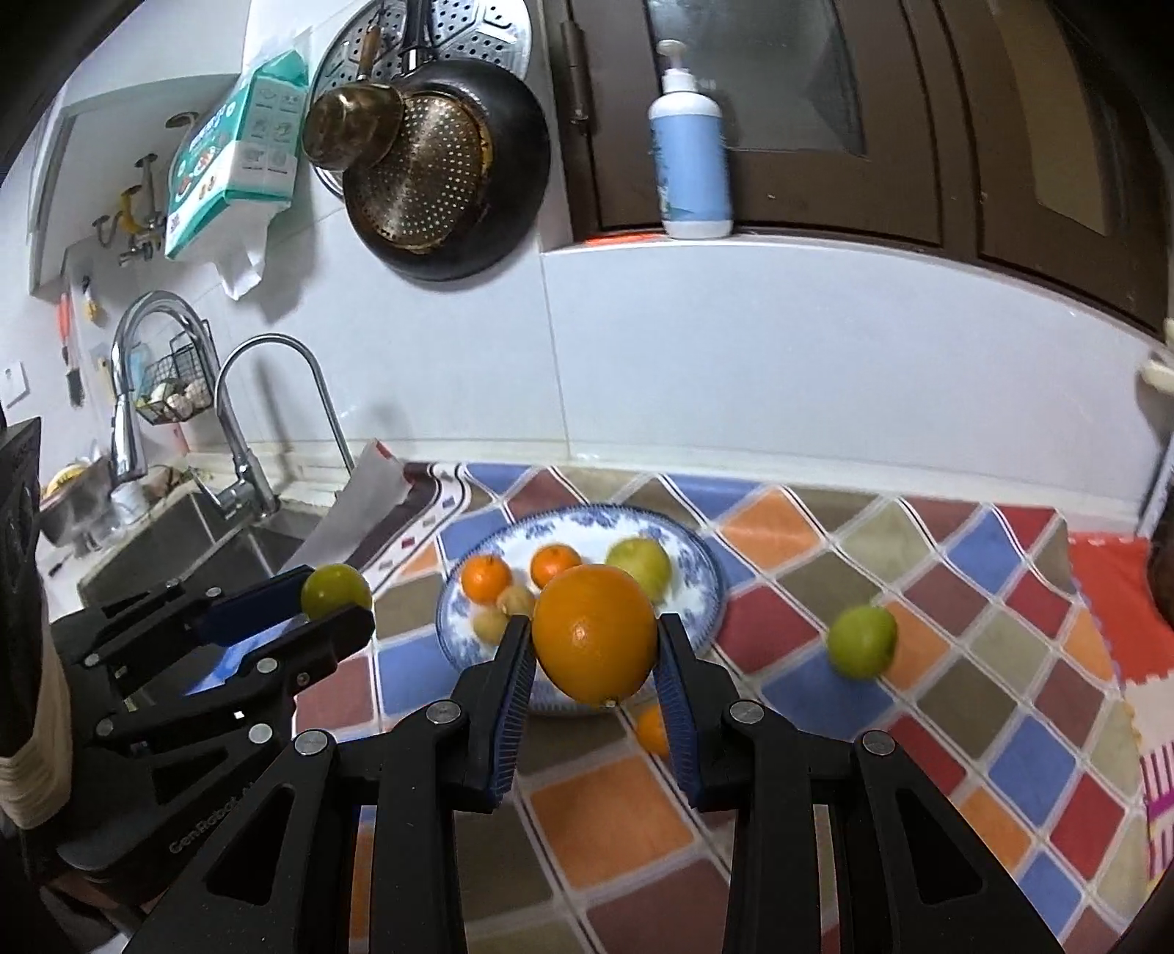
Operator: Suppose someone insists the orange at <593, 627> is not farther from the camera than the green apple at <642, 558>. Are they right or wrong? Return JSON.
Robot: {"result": "right"}
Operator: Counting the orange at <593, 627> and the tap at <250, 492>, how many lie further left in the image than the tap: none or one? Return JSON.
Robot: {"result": "none"}
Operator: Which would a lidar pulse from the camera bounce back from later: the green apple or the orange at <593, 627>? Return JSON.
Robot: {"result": "the green apple"}
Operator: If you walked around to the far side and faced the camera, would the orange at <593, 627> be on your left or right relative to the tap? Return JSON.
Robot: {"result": "left"}
